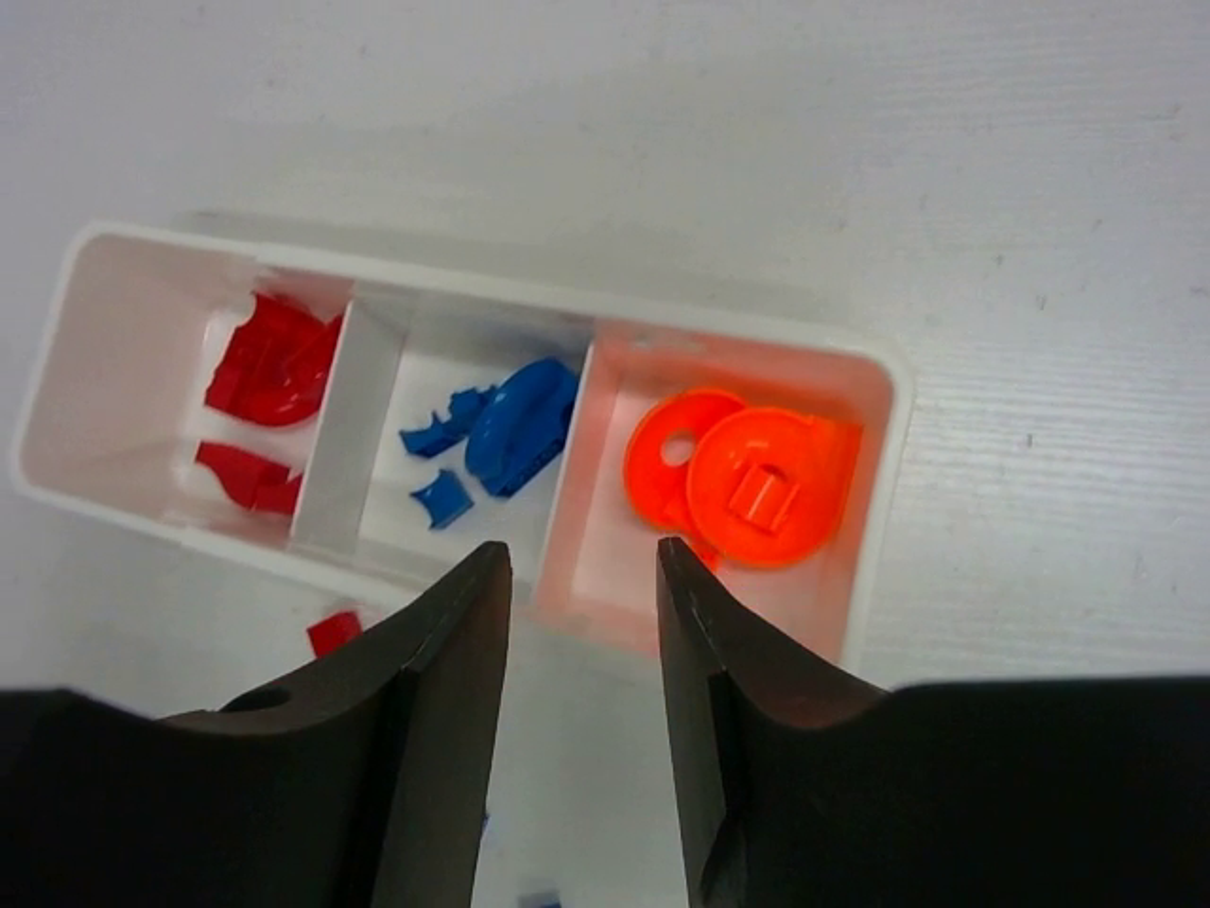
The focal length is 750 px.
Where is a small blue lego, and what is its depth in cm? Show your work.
Location: (518, 434)
Endpoints: (474, 474), (573, 375)
Span in pixels = sqrt((573 - 474)**2 + (474 - 375)**2) = 140 px
Actual span ~ 4.6 cm
Distance = focal length * actual span / span in pixels = 750 * 4.6 / 140 = 24.6 cm
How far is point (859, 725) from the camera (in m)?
0.038
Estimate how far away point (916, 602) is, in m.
0.233
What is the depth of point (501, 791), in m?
0.258
